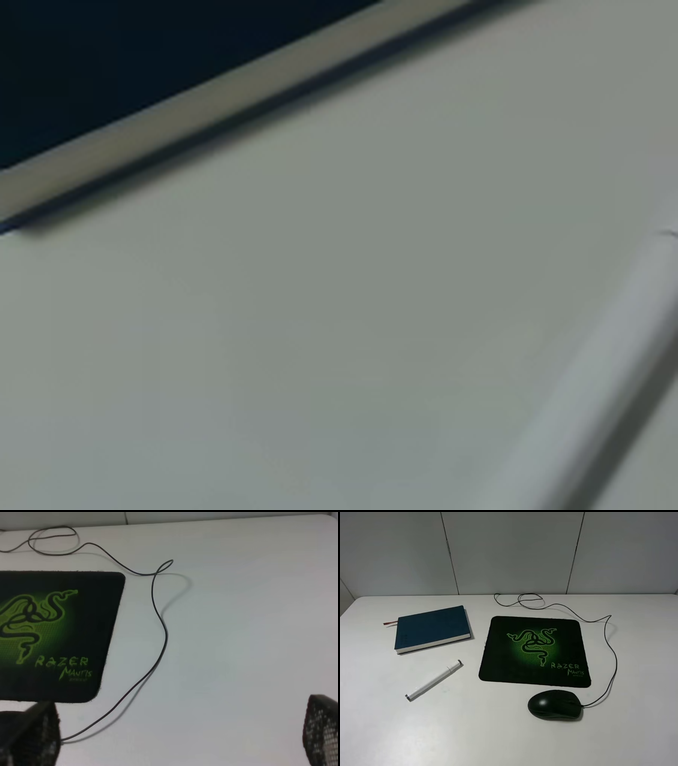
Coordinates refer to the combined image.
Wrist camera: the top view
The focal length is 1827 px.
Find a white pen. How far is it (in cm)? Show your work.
Position in the image: (598, 396)
Opposite edges: (561, 374), (625, 414)
Span in pixels = √((625 - 561)² + (414 - 374)²) = 75 px
Actual span ≈ 1.7 cm
Depth = focal length × actual span / span in pixels = 1827 × 1.7 / 75 = 41.4 cm
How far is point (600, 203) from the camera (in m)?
0.45
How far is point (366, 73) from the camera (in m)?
0.48
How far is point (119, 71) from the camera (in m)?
0.46
